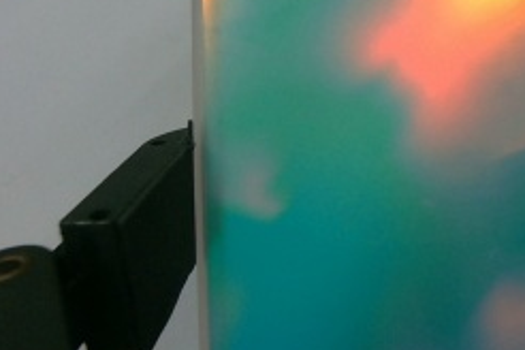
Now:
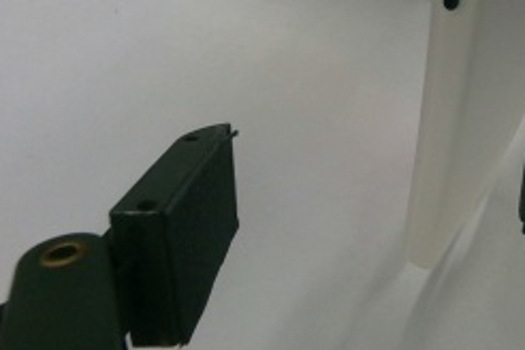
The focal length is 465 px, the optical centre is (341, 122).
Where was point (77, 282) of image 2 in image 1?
on the gripper
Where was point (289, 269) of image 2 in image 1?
hidden
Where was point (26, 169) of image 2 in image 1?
[96, 132]
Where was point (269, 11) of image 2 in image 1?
out of view
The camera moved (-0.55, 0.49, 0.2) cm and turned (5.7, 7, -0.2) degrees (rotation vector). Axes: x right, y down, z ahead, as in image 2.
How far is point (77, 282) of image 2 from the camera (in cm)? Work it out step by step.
In image 1: it moves with the camera, so can't triangulate
Depth by eye ≈ 5.7 cm
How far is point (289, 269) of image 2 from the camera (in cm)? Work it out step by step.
In image 1: hidden, so can't triangulate
Depth by eye ≈ 17.8 cm
